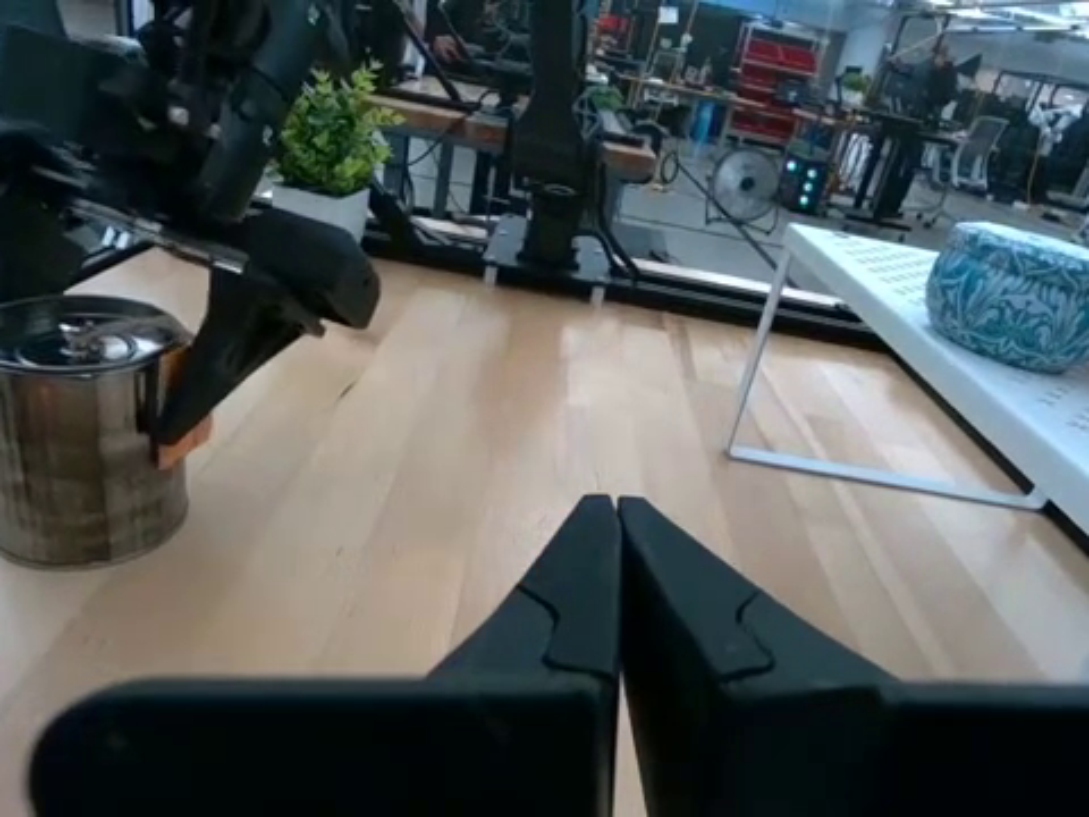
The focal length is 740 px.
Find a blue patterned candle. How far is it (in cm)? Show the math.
Position in the image: (1031, 296)
Edges: (1009, 361), (1050, 238)
Size in the image = sqrt((1050 - 1009)**2 + (361 - 238)**2) = 130 px
Real size ~ 4.3 cm
Depth = focal length * real size / size in the image = 740 * 4.3 / 130 = 24.5 cm
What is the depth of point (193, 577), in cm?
30.1
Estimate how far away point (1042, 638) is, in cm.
37.1
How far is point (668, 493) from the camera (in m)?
0.430
